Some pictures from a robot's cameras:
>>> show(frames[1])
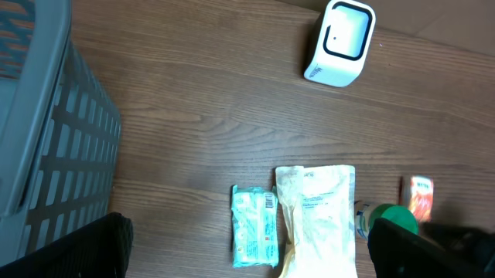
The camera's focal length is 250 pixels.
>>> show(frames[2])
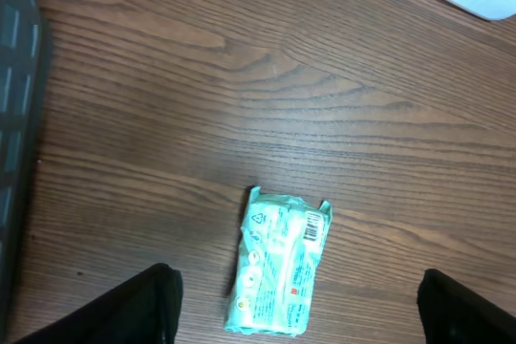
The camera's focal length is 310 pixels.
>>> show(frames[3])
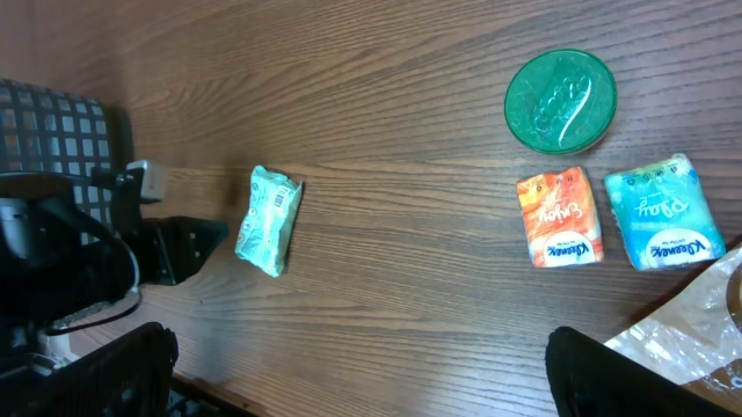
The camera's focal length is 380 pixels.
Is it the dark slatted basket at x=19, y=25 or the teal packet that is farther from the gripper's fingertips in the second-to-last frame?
dark slatted basket
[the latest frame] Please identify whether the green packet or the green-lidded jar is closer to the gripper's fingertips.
green-lidded jar
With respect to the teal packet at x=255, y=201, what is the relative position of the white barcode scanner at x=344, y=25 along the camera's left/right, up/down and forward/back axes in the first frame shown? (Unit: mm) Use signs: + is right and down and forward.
(+148, -288, +11)
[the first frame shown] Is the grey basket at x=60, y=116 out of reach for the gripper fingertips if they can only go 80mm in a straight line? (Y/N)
Y
